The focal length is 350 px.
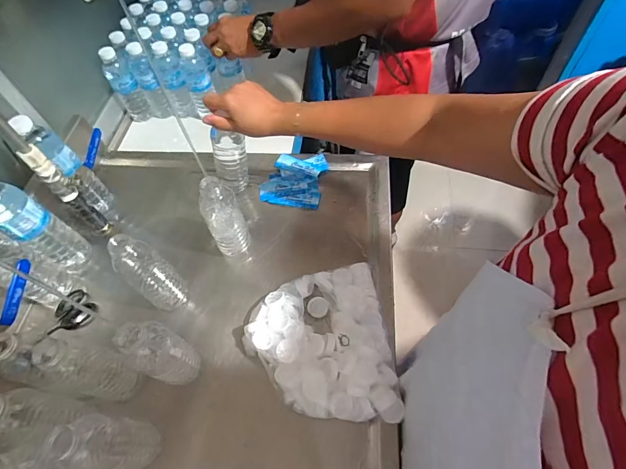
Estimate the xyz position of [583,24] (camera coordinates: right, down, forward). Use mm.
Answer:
(992, -771, 1290)

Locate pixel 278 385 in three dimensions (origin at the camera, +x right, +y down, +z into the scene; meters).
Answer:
(-0.047, 0.207, 0.482)

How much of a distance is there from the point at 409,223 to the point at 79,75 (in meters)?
1.43

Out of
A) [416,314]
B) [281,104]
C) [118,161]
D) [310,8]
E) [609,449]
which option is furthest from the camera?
[416,314]

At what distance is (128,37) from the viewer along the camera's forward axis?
797 millimetres

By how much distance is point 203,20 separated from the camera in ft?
2.57

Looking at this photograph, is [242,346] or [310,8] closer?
[242,346]

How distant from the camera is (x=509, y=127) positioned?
331mm

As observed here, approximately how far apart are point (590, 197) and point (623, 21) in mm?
1471

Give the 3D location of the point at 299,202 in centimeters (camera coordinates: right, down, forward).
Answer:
(-2.5, -6.1, 66.7)

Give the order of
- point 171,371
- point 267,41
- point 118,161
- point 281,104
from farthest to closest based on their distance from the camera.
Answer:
point 118,161
point 267,41
point 281,104
point 171,371

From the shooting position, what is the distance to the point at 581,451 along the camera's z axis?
7.72 inches

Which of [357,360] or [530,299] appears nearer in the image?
[530,299]

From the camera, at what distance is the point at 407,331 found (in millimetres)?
1360

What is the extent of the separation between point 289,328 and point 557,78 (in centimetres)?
159.5

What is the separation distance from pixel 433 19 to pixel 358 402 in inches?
25.23

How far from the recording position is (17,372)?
413 millimetres

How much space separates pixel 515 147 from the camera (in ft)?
1.04

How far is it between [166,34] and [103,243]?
0.48 metres

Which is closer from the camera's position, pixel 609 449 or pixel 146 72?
pixel 609 449

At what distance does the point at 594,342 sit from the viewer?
207 mm

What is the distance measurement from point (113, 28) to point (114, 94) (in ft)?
0.47

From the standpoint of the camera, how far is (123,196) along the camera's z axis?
73.2cm
